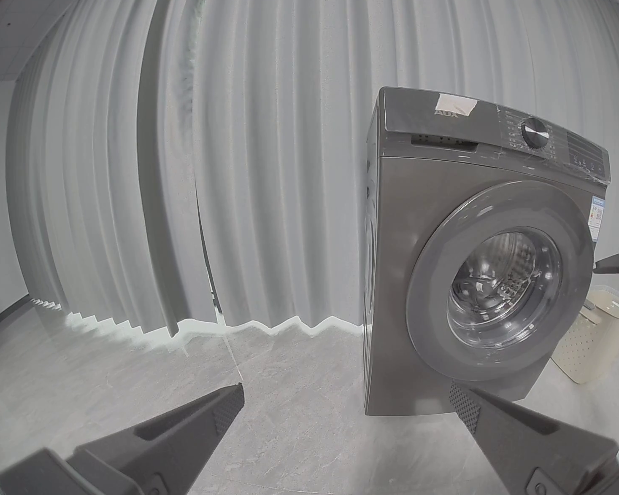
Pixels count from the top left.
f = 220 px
The depth of the spot at 387,286 is 16.0 in.
The depth of the spot at 384,216 is 14.6 in.
The depth of the spot at 228,201 is 37.5 in.
The depth of the spot at 344,447 is 18.3 in.
The depth of the spot at 222,323 is 43.7 in.
The depth of the spot at 149,307 is 37.3 in.
The distance from the spot at 344,447 to the spot at 387,286 is 19.7 in.
Straight-line distance, the spot at 384,216 to the spot at 228,201: 30.4 in.
